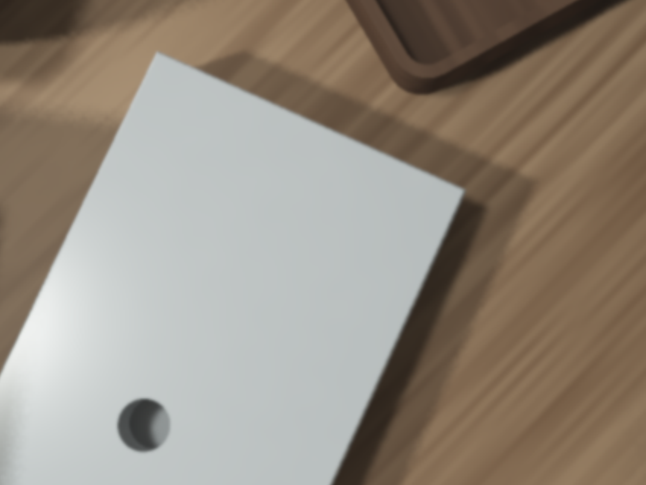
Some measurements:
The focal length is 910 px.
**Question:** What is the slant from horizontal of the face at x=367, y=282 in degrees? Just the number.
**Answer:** 0

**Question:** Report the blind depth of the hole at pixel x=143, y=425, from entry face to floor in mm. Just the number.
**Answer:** 12

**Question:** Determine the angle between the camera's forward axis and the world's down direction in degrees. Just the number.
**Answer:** 9

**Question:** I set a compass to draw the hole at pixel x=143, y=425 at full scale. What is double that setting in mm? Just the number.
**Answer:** 11

